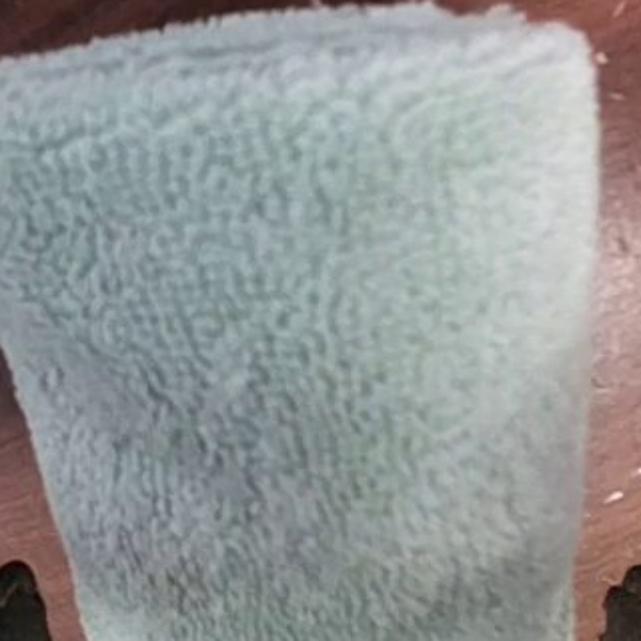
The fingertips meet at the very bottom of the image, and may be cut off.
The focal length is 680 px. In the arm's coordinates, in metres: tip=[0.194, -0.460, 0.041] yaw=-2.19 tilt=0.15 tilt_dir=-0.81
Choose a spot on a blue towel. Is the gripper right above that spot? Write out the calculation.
Blue towel: pixel (273, 253)
Spot straight below the gripper: (327, 614)
Gap right in the image ≈ -0.006 m
Gap up in the image ≈ 0.061 m
Image right, in the arm's axes = (cos(yaw), sin(yaw)) = (cos(-2.19), sin(-2.19)) = (-0.580, -0.814)
Image up, in the arm's axes = (-sin(yaw), cos(yaw)) = (0.814, -0.580)
Move = gap right × image right + gap up × image up = -0.006 × (-0.580, -0.814) + 0.061 × (0.814, -0.580) = (0.053, -0.030) m
New position = tip + move = (0.194, -0.460) + (0.053, -0.030) = (0.247, -0.490) m
Length of the move = √(0.053² + (-0.030)²) = 0.061 m
Lined up (within 0.02 m)? 0.061 ≥ 0.02, so no
